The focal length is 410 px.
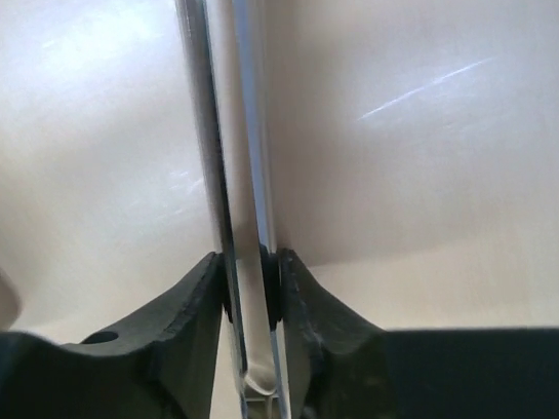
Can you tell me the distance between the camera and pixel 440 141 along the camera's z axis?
0.120m

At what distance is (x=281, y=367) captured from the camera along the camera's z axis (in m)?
0.160

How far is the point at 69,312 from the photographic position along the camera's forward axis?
0.565ft

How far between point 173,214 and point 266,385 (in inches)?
3.18

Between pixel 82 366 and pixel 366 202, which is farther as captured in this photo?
pixel 366 202

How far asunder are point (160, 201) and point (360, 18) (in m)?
0.084

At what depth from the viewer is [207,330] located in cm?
10.5

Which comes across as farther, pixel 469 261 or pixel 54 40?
pixel 469 261

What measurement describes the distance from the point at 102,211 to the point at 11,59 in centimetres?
5.4

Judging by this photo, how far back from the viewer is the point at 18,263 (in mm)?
159

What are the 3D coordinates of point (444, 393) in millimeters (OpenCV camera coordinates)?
(13, 14, 31)

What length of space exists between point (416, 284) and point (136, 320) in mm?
104

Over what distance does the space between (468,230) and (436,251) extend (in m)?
0.012

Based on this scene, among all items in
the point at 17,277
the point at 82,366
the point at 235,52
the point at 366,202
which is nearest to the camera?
the point at 82,366

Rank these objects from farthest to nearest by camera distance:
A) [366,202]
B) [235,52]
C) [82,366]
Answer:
1. [366,202]
2. [235,52]
3. [82,366]

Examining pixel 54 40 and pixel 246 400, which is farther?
pixel 246 400

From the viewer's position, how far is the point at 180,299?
9.6cm

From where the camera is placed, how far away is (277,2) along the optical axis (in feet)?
0.336

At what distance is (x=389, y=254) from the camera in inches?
5.63

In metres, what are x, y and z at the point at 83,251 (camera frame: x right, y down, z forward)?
(-0.075, 0.016, 0.152)

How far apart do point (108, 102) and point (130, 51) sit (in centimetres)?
1.8

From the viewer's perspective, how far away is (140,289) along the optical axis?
0.528 ft

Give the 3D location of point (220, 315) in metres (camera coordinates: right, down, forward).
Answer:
(-0.019, 0.035, 0.132)
